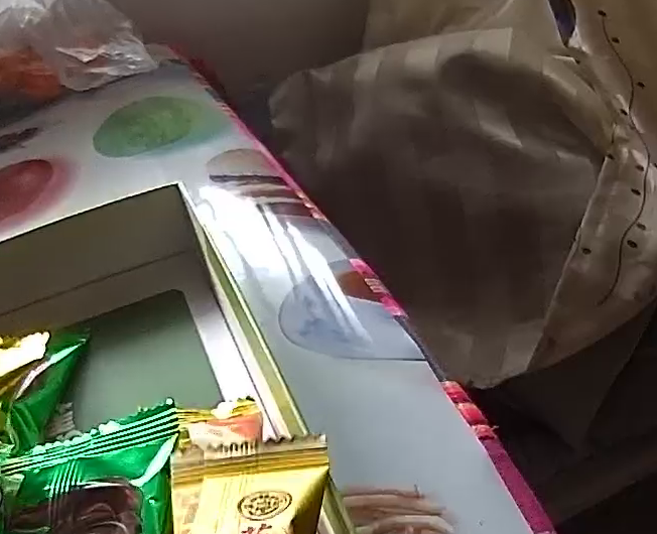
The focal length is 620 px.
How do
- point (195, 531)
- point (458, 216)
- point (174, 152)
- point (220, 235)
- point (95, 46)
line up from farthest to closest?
point (458, 216) → point (95, 46) → point (174, 152) → point (220, 235) → point (195, 531)

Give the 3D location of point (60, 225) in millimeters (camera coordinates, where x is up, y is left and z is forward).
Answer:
(21, 106, 234)

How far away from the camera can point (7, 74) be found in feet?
1.385

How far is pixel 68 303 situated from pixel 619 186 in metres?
0.429

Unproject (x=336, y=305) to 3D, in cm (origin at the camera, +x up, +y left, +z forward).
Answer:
(-1.5, -0.3, 23.6)

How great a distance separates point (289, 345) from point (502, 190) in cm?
34.3

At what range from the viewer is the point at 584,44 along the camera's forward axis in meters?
0.435

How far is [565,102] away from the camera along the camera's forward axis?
1.613 feet

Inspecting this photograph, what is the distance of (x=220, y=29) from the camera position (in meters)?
0.606

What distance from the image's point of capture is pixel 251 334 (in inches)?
7.22

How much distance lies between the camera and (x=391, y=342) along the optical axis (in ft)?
0.723

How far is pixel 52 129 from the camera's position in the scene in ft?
1.345

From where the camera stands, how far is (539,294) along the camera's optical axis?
49.5 cm

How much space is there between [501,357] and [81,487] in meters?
0.417

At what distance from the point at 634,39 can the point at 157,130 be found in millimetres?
363

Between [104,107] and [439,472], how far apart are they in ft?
1.188

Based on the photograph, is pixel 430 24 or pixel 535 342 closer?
pixel 535 342

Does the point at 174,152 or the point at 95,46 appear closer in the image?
the point at 174,152

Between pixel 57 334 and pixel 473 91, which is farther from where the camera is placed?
pixel 473 91

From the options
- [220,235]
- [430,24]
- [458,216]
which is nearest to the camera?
[220,235]

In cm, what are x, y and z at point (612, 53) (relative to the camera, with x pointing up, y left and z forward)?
(17.7, -22.1, 43.1)

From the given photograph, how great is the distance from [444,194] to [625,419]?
0.285 m

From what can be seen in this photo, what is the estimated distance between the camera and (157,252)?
0.258 m
